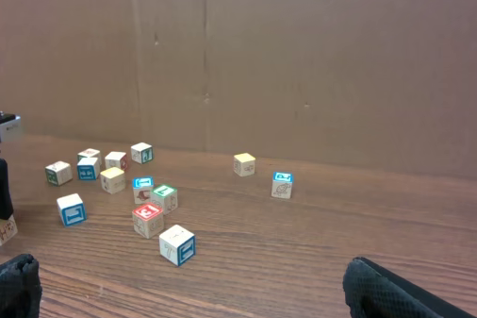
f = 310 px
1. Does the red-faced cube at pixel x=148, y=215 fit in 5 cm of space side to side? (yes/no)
Yes
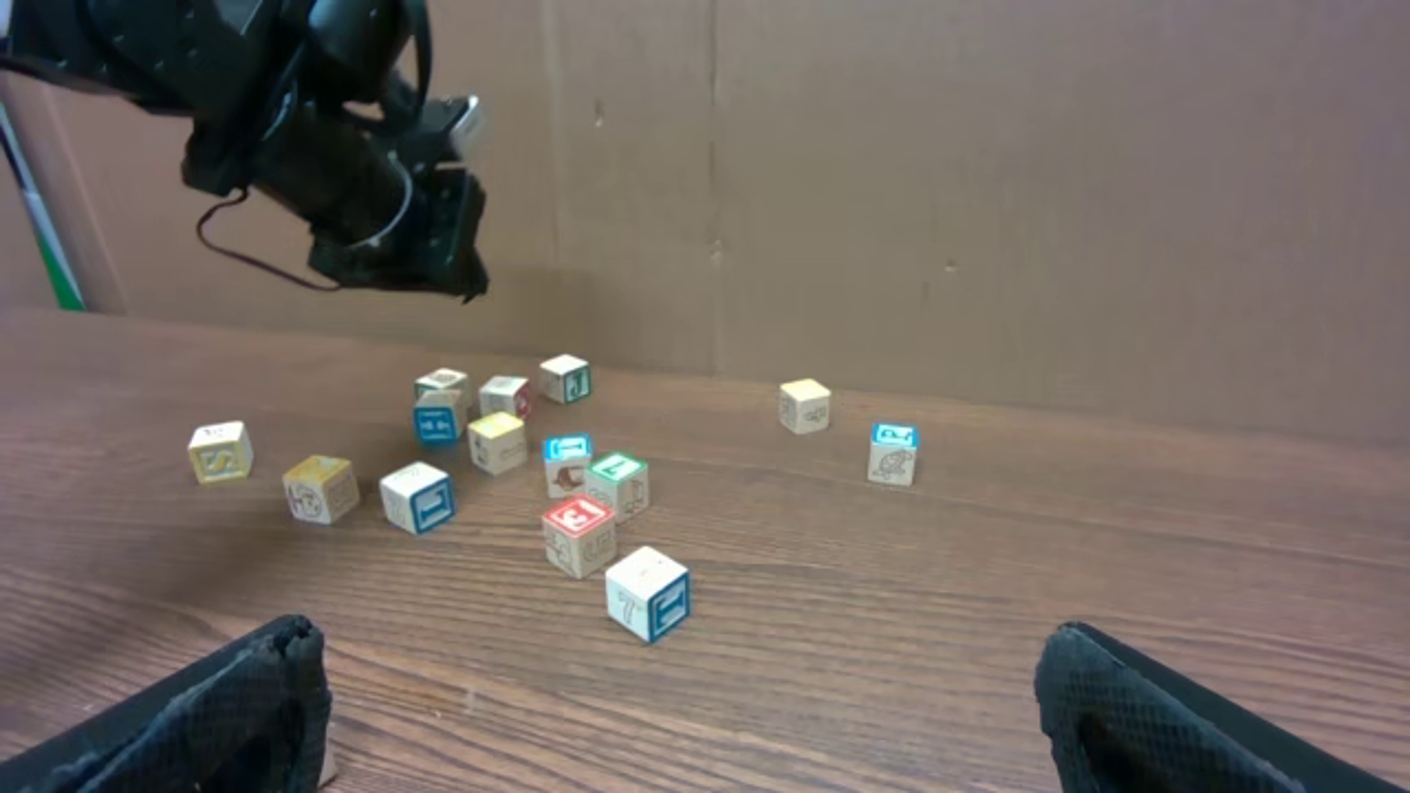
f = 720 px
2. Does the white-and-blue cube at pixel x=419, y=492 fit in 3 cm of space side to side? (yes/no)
No
